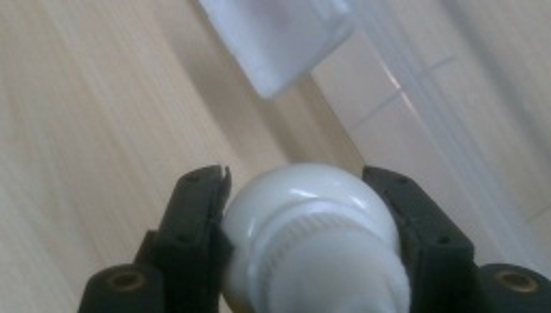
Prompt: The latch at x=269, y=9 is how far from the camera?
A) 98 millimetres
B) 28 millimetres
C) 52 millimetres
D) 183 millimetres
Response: D) 183 millimetres

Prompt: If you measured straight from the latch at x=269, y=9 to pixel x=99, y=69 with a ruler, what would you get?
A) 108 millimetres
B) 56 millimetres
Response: A) 108 millimetres

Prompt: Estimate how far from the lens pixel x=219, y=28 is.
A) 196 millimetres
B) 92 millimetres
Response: A) 196 millimetres

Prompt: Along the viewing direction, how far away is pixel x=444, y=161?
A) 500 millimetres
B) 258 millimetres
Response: B) 258 millimetres

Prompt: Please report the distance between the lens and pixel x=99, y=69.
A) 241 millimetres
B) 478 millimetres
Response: A) 241 millimetres

